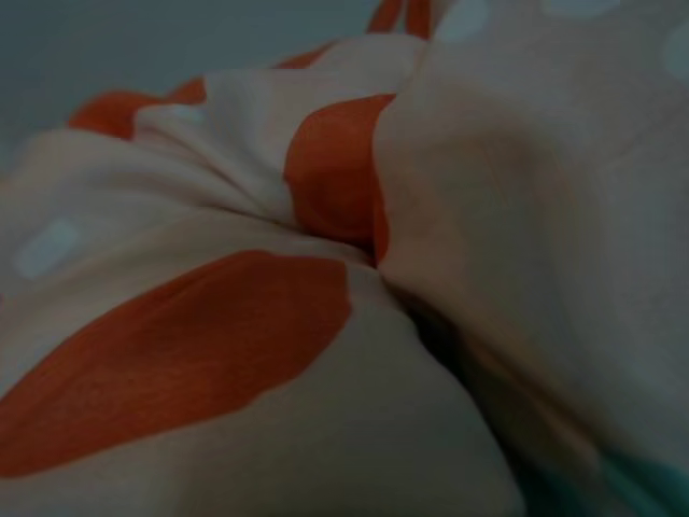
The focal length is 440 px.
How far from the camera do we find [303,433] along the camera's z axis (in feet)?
0.209

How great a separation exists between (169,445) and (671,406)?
0.227 feet

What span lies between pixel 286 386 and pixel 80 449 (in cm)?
3.0

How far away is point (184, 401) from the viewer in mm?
64

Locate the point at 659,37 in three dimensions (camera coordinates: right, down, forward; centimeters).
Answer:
(4.9, -3.5, 6.9)

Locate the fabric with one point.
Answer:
(355, 247)

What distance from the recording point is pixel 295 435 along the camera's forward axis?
63 millimetres

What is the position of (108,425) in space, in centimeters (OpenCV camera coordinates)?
(-3.4, 2.4, 6.2)

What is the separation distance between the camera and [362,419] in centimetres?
6.7

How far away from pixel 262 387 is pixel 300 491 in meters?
0.015

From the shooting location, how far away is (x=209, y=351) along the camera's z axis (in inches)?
2.68

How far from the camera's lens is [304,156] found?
89 millimetres

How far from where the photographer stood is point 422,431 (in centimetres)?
6.9

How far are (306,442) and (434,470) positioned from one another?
2.0 centimetres

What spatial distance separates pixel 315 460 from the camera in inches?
2.45
